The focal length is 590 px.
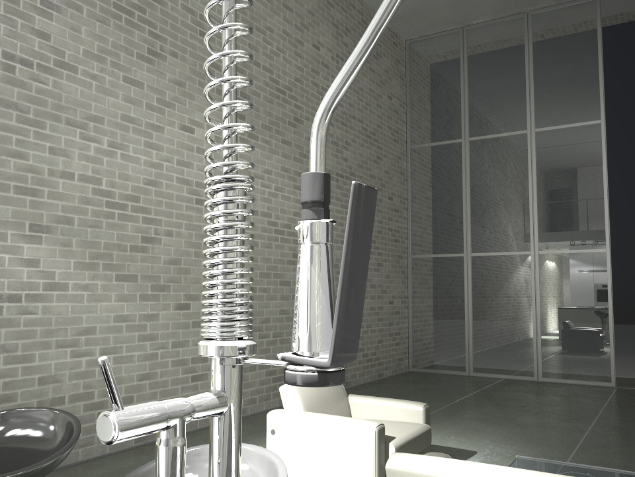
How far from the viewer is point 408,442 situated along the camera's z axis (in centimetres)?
380

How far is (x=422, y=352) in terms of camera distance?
10.2 meters

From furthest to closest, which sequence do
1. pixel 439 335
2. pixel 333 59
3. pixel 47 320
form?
1. pixel 439 335
2. pixel 333 59
3. pixel 47 320

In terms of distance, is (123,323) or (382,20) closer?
(382,20)

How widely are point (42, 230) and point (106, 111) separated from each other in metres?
1.19

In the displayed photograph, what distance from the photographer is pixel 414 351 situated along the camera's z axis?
10254mm

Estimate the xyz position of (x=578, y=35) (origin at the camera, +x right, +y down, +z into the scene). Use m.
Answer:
(4.12, -3.20, 9.29)

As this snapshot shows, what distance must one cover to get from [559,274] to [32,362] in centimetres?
759

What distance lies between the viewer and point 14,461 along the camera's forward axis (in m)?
1.82

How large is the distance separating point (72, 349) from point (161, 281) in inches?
42.0

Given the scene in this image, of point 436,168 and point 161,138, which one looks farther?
point 436,168

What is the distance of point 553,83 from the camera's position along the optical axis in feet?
30.9

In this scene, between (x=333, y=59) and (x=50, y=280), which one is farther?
(x=333, y=59)

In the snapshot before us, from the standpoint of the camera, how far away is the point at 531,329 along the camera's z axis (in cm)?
928

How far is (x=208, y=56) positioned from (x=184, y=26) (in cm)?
40

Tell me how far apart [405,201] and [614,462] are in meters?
6.34

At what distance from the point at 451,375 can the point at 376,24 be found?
9.94 m

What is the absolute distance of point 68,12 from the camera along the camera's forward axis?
186 inches

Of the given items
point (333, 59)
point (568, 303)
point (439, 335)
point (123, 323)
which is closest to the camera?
point (123, 323)

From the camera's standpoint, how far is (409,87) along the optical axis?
35.2 feet

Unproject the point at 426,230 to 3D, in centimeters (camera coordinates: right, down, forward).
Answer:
(191, -15, 1033)

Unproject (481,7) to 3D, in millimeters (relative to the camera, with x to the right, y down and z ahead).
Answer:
(2670, -3760, 9598)

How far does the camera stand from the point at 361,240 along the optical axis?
12.9 inches
